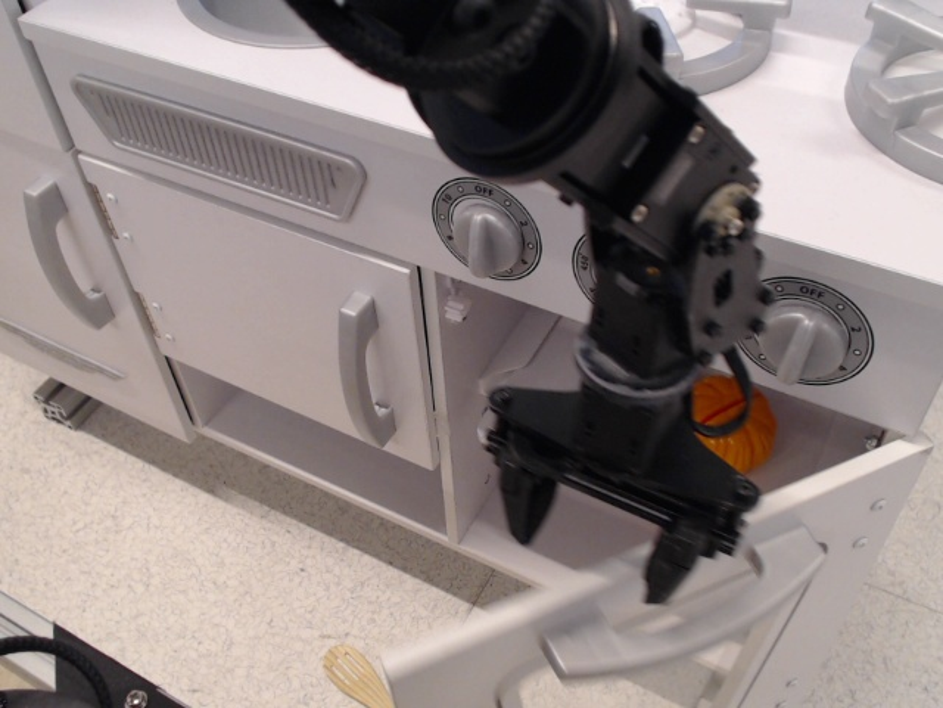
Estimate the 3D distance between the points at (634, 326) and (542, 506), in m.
0.124
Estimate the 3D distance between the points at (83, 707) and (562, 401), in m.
0.186
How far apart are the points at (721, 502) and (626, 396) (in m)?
0.058
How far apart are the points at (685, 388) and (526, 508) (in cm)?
9.4
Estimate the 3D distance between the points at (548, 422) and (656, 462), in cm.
4.1
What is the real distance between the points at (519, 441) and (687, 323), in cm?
10.4
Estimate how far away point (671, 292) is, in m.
0.261
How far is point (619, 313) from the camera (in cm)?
27.4
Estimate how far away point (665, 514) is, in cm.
32.5
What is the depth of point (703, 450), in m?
0.322
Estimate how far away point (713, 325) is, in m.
0.264
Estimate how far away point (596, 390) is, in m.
0.285
